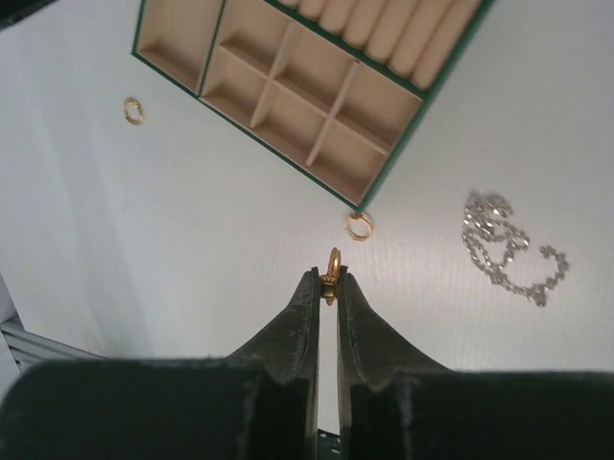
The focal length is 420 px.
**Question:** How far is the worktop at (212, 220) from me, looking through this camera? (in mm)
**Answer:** 384 millimeters

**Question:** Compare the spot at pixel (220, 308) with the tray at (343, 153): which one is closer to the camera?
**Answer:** the tray at (343, 153)

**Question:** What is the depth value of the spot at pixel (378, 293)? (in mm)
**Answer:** 329 millimeters

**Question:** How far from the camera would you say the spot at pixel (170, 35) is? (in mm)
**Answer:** 316 millimeters

